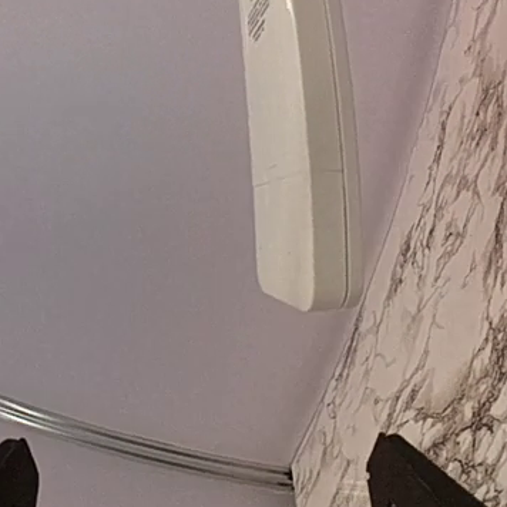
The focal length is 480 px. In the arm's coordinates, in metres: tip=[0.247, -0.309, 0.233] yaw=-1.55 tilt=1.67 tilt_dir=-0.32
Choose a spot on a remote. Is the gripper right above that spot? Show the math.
Remote: at (302, 123)
Going straight down, the gripper lands: right of the picture
Gap right in the picture ≈ 0.080 m (measured parallel to the ground, though from here the point appears left of the landing spot)
Gap up in the picture ≈ 0.029 m
Picture right, in the arm's axes = (cos(yaw), sin(yaw)) = (cos(-1.55), sin(-1.55)) = (0.021, -1.000)
Picture up, in the arm's axes = (-sin(yaw), cos(yaw)) = (1.000, 0.021)
Move = gap right · picture right + gap up · picture up = 0.080 · (0.021, -1.000) + 0.029 · (1.000, 0.021) = (0.031, -0.079) m
Goal = tip + move = (0.247, -0.309) + (0.031, -0.079) = (0.278, -0.388) m
Distance to move = √(0.031² + (-0.079)²) = 0.085 m
Lined up (within 0.02 m)? 0.085 ≥ 0.02, so no
